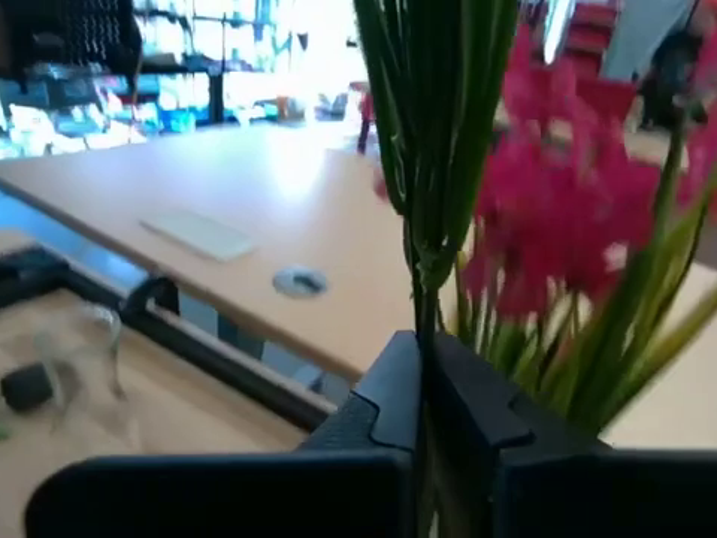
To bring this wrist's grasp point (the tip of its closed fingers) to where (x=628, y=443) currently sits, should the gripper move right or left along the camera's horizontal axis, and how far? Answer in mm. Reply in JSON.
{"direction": "right", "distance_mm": 260}

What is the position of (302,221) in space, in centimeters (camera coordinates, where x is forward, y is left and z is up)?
(85.2, 9.6, 8.2)

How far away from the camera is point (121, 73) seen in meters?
2.12

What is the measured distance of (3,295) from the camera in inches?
20.69

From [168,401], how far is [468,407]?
431 mm

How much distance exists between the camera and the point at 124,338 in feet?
1.68

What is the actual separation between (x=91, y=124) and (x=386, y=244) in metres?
2.82

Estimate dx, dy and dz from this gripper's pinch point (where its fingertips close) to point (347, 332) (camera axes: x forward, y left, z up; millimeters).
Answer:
(472, 28, -57)

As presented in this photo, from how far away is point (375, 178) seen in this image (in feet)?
3.75

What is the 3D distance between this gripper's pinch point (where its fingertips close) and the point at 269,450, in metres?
0.35

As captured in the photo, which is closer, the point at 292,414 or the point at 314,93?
the point at 292,414

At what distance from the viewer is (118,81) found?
213.4 centimetres

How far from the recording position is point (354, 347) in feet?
1.83

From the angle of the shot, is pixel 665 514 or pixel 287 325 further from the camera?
pixel 287 325

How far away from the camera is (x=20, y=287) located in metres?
0.54

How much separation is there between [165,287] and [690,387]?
0.64 meters

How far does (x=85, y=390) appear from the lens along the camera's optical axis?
30.4 cm

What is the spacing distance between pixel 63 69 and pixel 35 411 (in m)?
2.00

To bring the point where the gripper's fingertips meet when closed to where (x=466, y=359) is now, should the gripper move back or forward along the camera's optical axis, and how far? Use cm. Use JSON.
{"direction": "back", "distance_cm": 2.0}

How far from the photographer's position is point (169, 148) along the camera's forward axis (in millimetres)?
1122

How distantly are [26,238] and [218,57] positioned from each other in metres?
2.53

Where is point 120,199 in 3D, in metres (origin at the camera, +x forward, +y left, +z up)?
(0.831, 0.398, 0.117)

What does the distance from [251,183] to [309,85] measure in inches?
125.06

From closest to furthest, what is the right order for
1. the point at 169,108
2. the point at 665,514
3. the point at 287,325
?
the point at 665,514 → the point at 287,325 → the point at 169,108

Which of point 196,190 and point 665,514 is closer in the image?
point 665,514

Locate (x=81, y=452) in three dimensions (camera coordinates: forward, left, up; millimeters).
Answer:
(387, 216, -143)

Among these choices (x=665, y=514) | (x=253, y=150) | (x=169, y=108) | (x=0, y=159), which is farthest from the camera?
(x=169, y=108)
